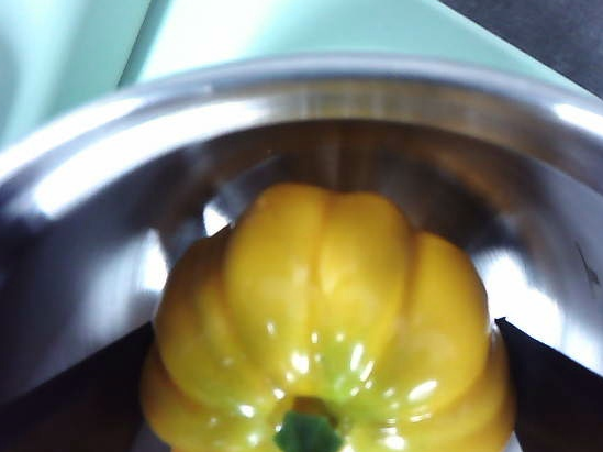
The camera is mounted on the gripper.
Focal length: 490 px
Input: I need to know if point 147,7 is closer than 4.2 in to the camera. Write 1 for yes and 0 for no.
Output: 0
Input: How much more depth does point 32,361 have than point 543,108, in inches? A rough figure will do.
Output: 2 in
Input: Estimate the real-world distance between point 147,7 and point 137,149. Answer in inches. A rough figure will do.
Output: 4 in
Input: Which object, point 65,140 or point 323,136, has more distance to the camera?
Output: point 323,136
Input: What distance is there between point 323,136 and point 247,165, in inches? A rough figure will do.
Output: 1 in
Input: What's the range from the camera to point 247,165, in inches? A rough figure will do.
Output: 6 in
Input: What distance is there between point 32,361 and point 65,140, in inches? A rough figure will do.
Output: 3 in
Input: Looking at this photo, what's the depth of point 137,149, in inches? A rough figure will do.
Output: 4 in
